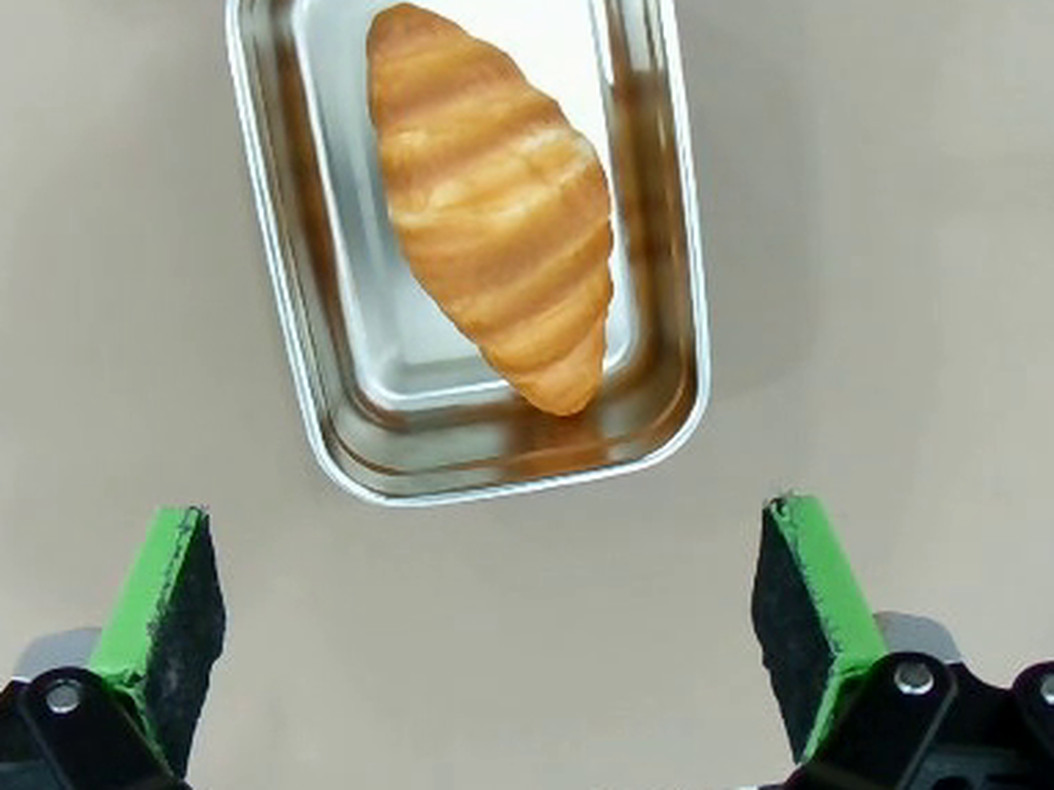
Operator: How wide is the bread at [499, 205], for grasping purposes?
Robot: 6.6 cm.
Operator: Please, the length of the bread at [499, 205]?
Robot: 12.0 cm.
